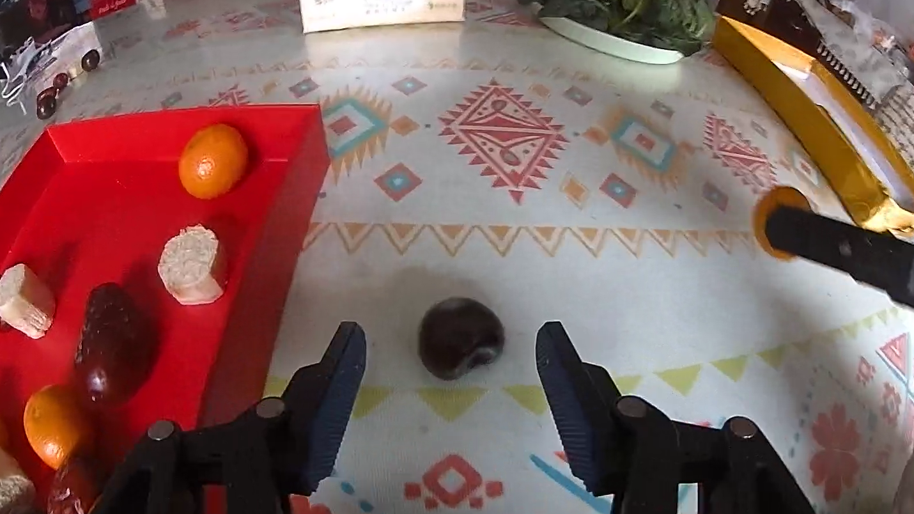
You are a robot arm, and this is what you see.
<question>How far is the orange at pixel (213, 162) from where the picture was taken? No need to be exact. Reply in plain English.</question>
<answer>The orange at pixel (213, 162) has a depth from the camera of 15cm.</answer>
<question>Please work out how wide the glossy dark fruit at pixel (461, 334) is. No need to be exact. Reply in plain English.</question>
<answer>From the image, the width of the glossy dark fruit at pixel (461, 334) is estimated at 3cm.</answer>
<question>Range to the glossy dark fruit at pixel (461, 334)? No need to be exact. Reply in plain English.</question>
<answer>From where the picture was taken, the glossy dark fruit at pixel (461, 334) is about 12cm away.</answer>
